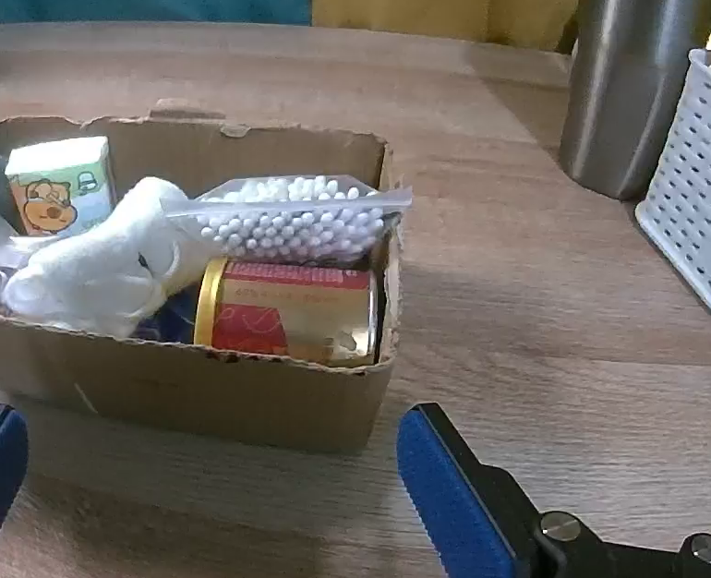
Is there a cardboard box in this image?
yes
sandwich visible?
no
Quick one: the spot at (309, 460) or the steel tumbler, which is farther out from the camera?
It would be the steel tumbler.
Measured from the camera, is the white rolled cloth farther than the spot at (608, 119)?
no
